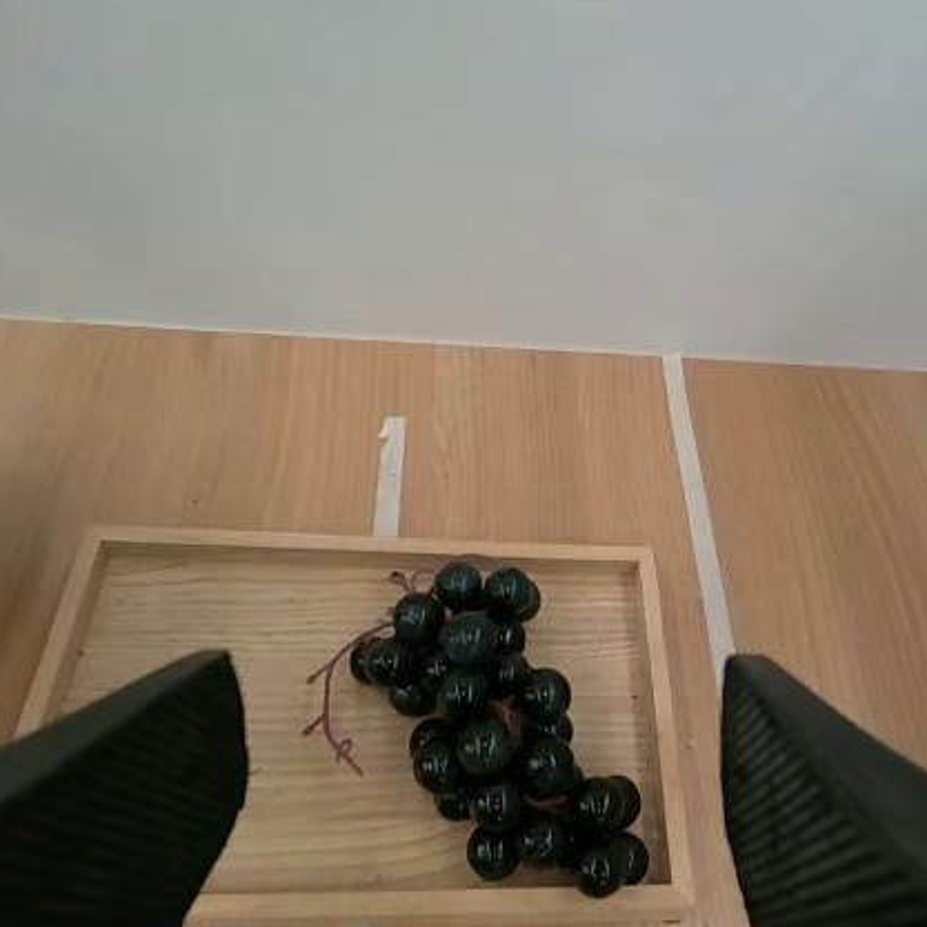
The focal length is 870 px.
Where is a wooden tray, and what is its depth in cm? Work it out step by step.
Location: (334, 841)
Endpoints: (351, 921), (362, 539)
Apparent size = sqrt((362 - 351)^2 + (921 - 539)^2) = 382 px
True size ≈ 15.9 cm
Depth = focal length * true size / apparent size = 870 * 15.9 / 382 = 36.2 cm
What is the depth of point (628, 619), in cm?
41.3
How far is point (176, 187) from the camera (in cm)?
42.0
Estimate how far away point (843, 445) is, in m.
0.51
